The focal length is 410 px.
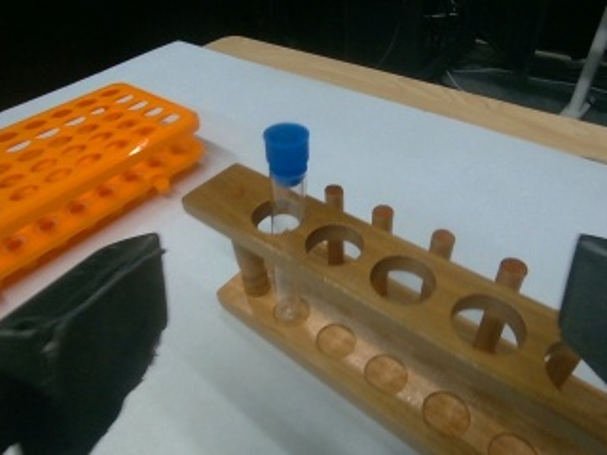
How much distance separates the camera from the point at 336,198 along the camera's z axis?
0.204 m

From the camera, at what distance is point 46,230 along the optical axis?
28.3 cm

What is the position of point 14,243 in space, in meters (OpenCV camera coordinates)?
(-0.190, 0.011, 0.277)

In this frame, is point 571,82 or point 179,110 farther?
point 571,82

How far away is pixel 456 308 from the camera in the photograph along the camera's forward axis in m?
0.136

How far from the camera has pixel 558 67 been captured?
71.35 inches

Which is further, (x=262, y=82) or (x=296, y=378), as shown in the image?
(x=262, y=82)

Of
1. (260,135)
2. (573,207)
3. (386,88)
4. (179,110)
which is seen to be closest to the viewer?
(573,207)

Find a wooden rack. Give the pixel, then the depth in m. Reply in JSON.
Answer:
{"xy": [410, 313], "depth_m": 0.133}

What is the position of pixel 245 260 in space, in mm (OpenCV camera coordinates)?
(-29, 17, 213)

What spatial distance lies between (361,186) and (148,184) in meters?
0.162

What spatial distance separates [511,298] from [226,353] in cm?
15.1

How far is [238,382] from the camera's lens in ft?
0.700

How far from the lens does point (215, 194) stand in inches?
7.47

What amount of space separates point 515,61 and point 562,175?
151.8cm

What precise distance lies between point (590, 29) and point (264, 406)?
2.176 m

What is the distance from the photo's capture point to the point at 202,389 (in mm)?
212

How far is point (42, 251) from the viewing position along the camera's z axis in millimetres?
277
